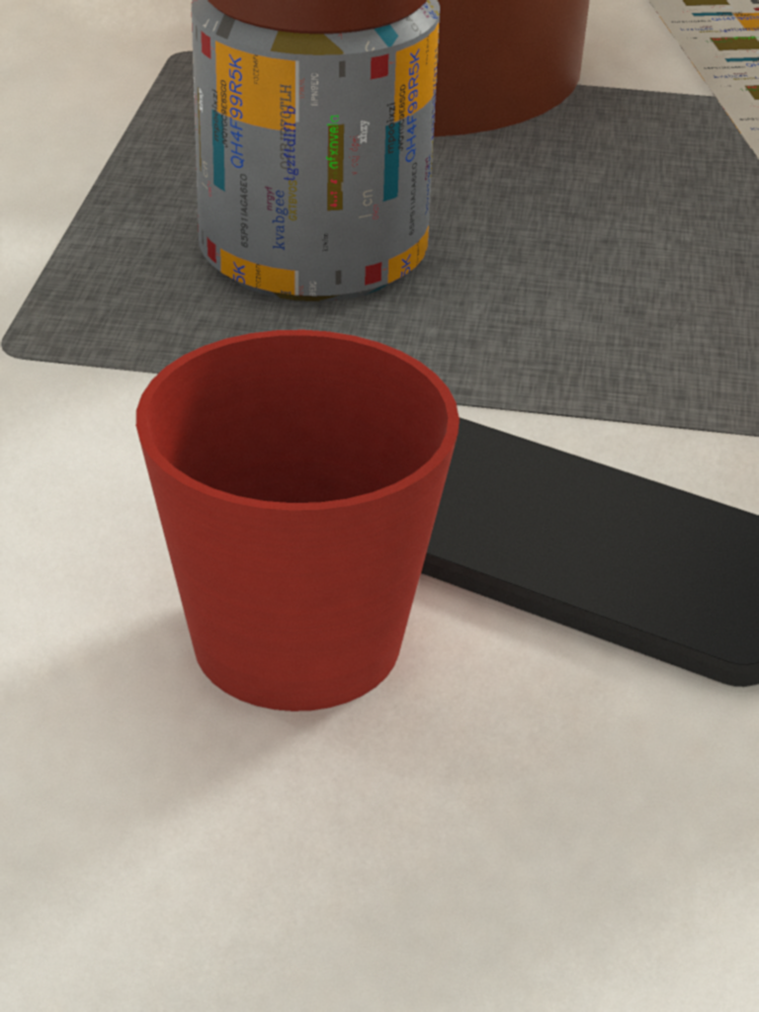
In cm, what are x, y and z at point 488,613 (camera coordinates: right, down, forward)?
(3.2, 3.2, 55.9)

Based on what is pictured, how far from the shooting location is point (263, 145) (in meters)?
0.660

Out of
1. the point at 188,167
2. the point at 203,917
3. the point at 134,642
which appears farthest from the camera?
the point at 188,167

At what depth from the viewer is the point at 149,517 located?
0.592m

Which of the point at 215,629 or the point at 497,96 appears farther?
the point at 497,96

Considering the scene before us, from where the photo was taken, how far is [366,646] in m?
0.513

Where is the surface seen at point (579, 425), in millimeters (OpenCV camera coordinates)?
(68, -27, 641)

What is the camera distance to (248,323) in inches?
27.01

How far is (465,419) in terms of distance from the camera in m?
0.627

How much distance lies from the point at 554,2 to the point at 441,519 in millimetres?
317

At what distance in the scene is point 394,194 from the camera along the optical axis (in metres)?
0.680

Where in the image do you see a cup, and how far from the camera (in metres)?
[296,566], 0.480 metres

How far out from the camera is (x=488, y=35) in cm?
79.2

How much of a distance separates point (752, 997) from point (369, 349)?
0.202m

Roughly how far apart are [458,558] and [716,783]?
0.354 ft

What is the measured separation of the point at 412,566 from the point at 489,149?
34.7 centimetres

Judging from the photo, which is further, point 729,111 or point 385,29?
point 729,111

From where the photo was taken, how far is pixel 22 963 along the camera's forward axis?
17.71 inches
